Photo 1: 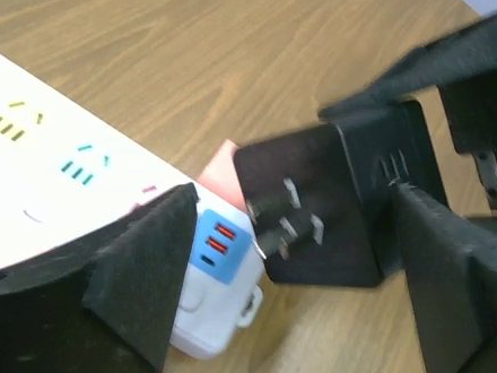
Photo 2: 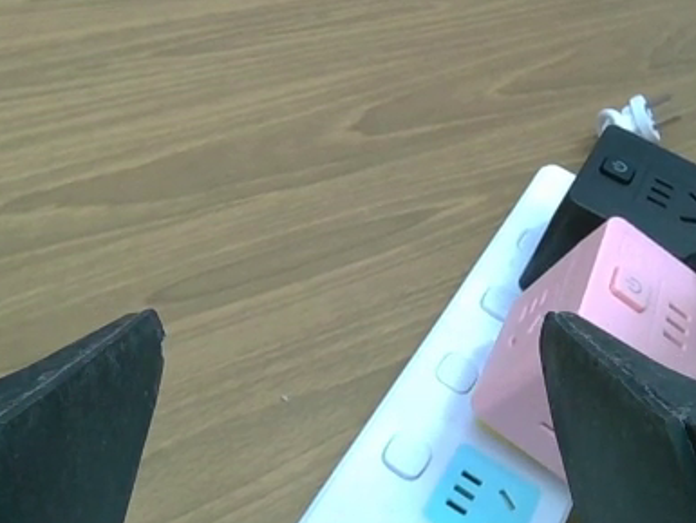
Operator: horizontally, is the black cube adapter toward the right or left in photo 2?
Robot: right
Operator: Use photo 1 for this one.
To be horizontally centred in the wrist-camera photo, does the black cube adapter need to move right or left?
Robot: left
